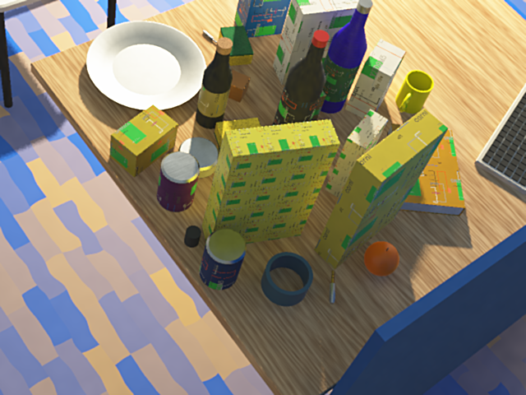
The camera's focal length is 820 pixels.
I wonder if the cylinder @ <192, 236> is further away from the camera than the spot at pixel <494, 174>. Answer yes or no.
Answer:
No.
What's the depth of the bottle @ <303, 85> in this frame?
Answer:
1.61m.
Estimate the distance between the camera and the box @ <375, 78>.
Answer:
1.75m.
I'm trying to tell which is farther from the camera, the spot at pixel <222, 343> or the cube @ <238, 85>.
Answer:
The spot at pixel <222, 343>.
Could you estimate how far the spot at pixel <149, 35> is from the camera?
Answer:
1.86m.
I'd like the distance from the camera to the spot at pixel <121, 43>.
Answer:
1.84m.
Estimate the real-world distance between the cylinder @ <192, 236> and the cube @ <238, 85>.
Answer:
0.39m.
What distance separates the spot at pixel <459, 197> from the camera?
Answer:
1.74m.
